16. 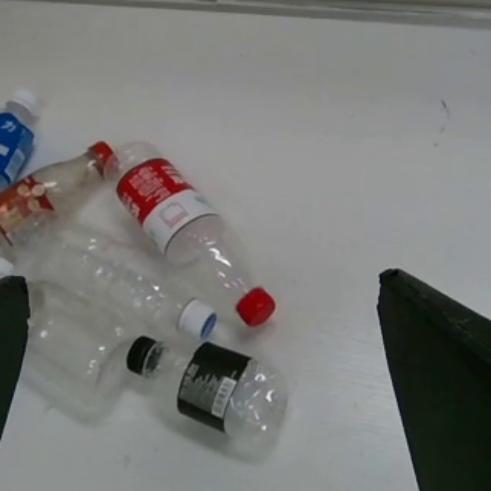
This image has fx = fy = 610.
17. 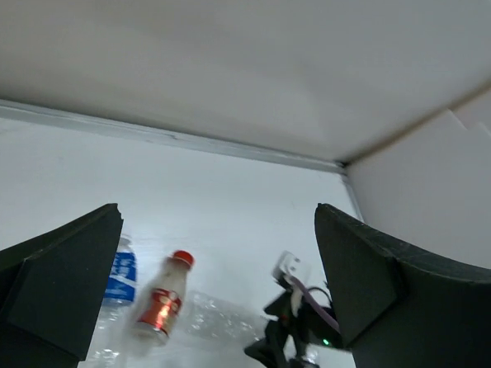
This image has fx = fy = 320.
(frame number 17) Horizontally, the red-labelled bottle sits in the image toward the left.
